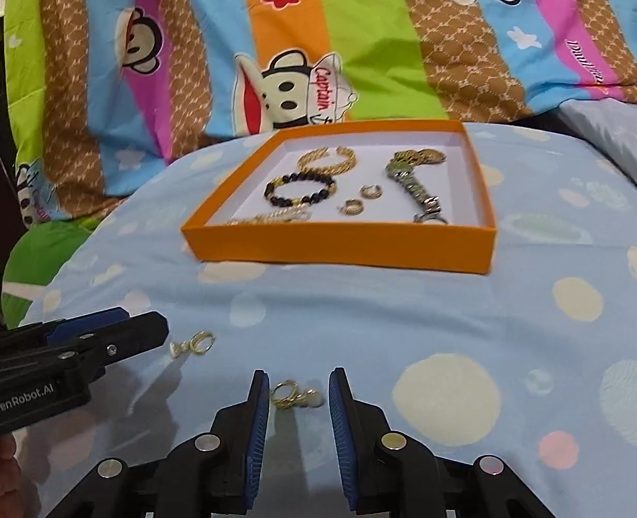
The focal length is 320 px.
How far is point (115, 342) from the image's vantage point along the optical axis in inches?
4.82

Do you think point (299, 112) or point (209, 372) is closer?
point (209, 372)

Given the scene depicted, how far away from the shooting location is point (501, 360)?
128mm

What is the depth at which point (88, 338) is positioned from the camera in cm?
10.8

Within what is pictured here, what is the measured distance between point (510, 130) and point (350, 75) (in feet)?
0.89

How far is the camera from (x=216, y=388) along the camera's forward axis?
0.491ft

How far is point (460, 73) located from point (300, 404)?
51.1cm

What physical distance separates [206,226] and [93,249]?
0.718 feet

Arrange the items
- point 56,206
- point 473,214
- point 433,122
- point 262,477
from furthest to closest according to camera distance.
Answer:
point 56,206 > point 433,122 > point 473,214 > point 262,477

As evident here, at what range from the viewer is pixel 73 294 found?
0.842 ft

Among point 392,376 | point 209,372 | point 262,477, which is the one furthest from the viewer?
point 209,372

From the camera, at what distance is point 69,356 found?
88 millimetres

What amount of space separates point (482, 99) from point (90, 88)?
68.0cm

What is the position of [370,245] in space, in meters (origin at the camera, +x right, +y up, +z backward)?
(0.030, 0.008, -0.183)

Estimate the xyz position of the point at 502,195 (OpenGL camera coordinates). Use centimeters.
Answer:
(14.8, 5.5, -22.8)

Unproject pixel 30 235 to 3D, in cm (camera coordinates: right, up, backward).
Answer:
(-55.6, 7.0, -44.4)

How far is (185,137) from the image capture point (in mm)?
568

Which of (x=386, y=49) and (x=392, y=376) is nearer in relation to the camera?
(x=392, y=376)

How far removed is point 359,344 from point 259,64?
1.683 ft

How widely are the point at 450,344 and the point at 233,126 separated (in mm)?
527

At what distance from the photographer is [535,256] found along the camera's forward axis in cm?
17.2

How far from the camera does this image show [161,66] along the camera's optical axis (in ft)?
1.89
